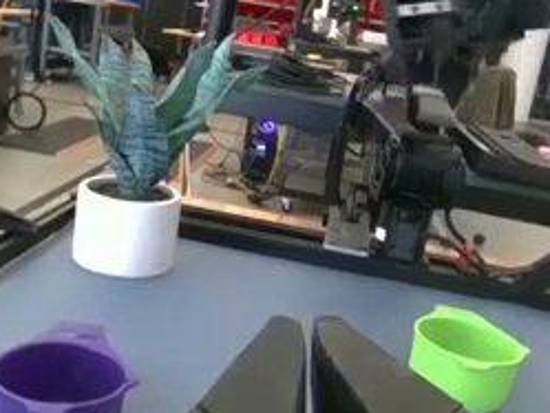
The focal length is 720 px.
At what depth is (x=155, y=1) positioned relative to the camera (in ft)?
14.974

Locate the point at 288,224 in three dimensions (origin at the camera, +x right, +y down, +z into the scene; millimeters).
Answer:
(14, 21, 839)

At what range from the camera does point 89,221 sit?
25.20 inches

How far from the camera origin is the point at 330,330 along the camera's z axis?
0.324 ft

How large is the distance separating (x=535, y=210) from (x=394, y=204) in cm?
42.4

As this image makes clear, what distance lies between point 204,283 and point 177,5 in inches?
163.94

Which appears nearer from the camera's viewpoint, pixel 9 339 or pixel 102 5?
pixel 9 339

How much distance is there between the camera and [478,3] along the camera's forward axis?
0.565 metres

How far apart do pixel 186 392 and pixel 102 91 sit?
296mm

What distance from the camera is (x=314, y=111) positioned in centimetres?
111.0

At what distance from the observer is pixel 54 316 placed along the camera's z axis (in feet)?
1.769

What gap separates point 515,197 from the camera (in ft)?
3.613

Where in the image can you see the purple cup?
(62,400)

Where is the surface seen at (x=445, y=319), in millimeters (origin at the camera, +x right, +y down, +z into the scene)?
(128, 86, 549)

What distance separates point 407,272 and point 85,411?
1.536ft

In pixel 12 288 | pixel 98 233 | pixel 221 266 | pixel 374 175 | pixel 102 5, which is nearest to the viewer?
pixel 12 288

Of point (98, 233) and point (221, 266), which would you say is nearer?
point (98, 233)

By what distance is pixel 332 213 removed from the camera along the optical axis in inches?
34.11
